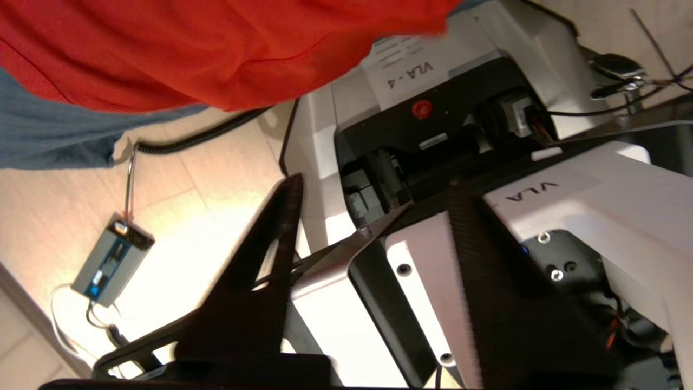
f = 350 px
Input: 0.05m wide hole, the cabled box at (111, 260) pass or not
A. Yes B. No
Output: B. No
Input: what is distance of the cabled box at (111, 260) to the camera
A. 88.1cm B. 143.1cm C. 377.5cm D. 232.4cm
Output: A. 88.1cm
